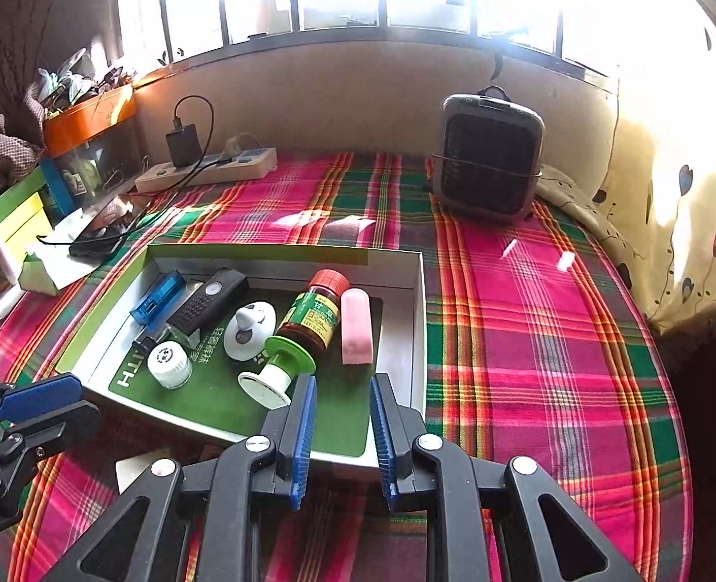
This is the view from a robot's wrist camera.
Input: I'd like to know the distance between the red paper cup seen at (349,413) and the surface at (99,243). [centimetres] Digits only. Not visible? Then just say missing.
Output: missing
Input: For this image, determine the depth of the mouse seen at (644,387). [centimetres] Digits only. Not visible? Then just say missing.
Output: missing
